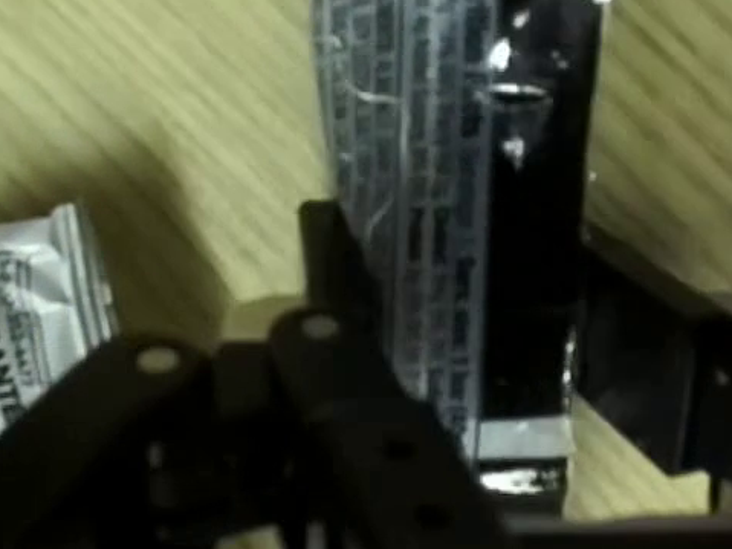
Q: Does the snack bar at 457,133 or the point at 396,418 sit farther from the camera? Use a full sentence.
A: Of the two, the snack bar at 457,133 and the point at 396,418, the farther is the snack bar at 457,133.
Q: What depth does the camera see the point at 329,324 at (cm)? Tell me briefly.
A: The point at 329,324 sits 12.9cm from the camera.
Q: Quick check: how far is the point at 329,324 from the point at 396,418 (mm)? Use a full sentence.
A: The real-world distance between the point at 329,324 and the point at 396,418 is approximately 25mm.
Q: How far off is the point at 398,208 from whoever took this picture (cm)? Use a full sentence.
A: From the viewpoint of this photo, the point at 398,208 is 15.5cm away.
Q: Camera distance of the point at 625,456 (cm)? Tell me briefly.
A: The depth of the point at 625,456 is 18.2cm.
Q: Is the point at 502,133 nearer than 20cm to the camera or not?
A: yes
